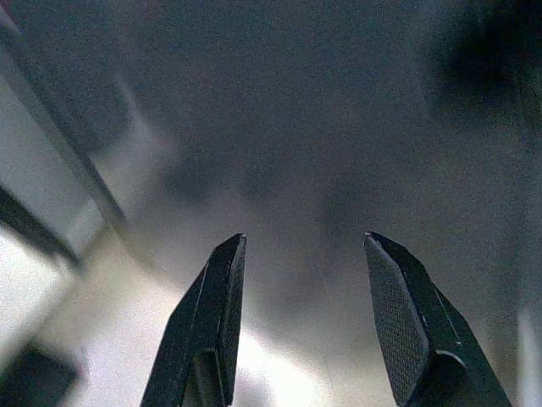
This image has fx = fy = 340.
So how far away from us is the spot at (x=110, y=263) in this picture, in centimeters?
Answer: Approximately 78.5 centimeters
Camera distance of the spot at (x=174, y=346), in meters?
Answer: Approximately 0.068 meters
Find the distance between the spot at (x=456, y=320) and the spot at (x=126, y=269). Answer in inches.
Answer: Approximately 32.1 inches
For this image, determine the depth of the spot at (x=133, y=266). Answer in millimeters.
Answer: Approximately 788 millimeters
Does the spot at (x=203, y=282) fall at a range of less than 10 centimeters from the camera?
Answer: Yes
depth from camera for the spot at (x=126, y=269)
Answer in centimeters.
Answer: Approximately 78.4 centimeters
